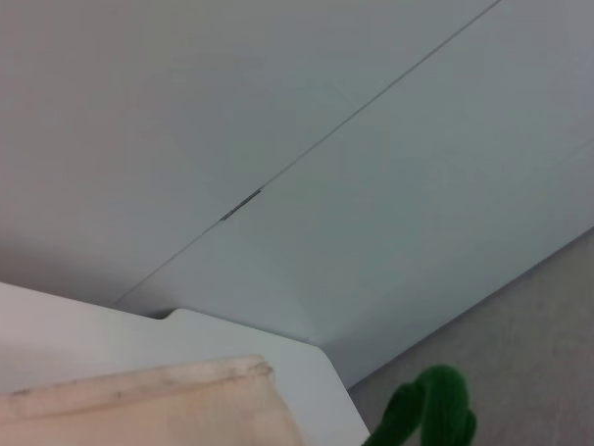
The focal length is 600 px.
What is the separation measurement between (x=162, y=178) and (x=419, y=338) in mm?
837

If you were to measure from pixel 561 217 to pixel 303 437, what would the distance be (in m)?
0.576

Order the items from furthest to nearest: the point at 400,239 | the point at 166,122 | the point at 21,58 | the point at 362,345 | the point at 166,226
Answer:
the point at 362,345, the point at 400,239, the point at 166,226, the point at 166,122, the point at 21,58

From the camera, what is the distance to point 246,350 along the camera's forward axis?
70.1 cm

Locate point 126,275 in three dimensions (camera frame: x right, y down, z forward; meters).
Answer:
(-0.152, 0.047, 0.533)

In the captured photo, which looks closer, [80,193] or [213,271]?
[80,193]

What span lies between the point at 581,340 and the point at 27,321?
0.973 m

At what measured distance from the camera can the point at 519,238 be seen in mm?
968

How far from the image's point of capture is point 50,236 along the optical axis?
0.447 metres

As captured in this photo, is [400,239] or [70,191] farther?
[400,239]

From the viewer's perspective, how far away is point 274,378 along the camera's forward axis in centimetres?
71.6

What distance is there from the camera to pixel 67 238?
45.7 centimetres

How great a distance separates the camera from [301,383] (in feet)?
2.564

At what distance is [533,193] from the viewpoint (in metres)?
0.837

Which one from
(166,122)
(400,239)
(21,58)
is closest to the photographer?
(21,58)

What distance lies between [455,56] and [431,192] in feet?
0.696

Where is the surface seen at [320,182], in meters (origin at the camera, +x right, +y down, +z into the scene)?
(0.022, -0.038, 0.559)

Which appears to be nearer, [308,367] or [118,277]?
[118,277]

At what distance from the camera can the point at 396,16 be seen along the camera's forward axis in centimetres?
43.3

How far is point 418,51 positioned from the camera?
475 millimetres

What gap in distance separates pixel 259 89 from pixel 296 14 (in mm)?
61

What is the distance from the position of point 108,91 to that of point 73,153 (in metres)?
0.054

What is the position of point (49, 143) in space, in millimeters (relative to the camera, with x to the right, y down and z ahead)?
(-157, -50, 379)
